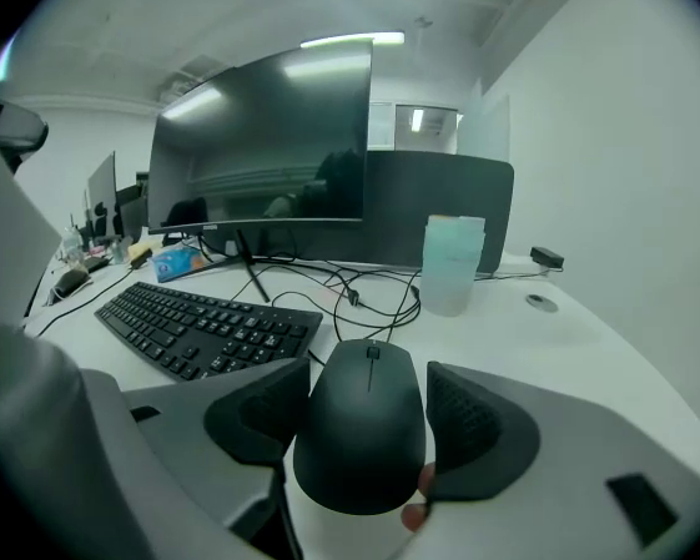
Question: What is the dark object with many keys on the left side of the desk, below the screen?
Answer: It is a black computer keyboard.

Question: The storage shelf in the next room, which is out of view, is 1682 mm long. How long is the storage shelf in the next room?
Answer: 1682 mm

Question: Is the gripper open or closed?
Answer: The gripper is open, with its two jaws apart on either side of an object.

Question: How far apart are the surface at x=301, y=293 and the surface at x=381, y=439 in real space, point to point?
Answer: 29 centimeters

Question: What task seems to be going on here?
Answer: The gripper seems to be picking up or placing a computer mouse on a desk.

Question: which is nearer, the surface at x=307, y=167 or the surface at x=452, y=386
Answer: The surface at x=452, y=386

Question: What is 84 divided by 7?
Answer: 84 divided by 7 is 12.

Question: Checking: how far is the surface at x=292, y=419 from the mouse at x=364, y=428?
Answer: 4 centimeters

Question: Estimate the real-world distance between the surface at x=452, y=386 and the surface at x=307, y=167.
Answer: 34 centimeters

